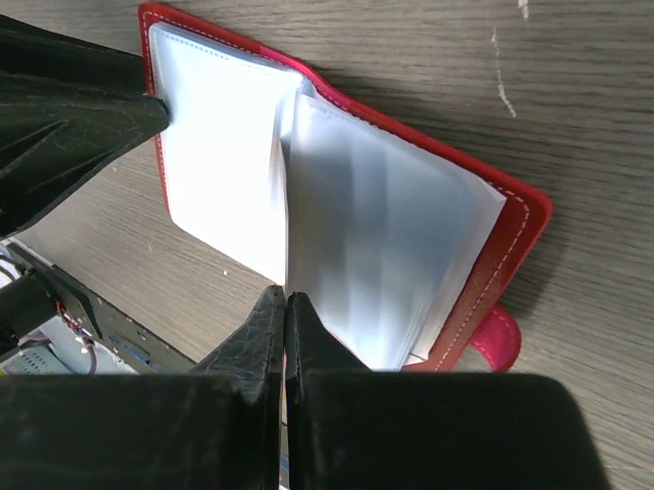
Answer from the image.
How far is the surface at (328, 460) located from the surface at (571, 414)? I need it in cm.
=> They're about 1.9 centimeters apart.
How far away from the viewer does the surface at (386, 322) sit? I need it in cm.
=> I'd say 15.8 centimeters.
How much more remote from the camera is the surface at (435, 224) than the surface at (307, 364)? I need it in cm.
=> Around 4.8 centimeters, I think.
Where along the depth axis is the surface at (328, 460), counting from the camera? I need it in cm.
=> The depth is 3.1 centimeters.
How much distance separates the camera from the surface at (353, 175)? I need it in cm.
=> It's 14.0 centimeters away.
Pick the farther one: the surface at (45, 261) or the surface at (571, 414).
=> The surface at (45, 261), by depth.
Could you work out the distance between the surface at (386, 322) and the surface at (307, 364)? I need it in cm.
=> My estimate is 8.2 centimeters.
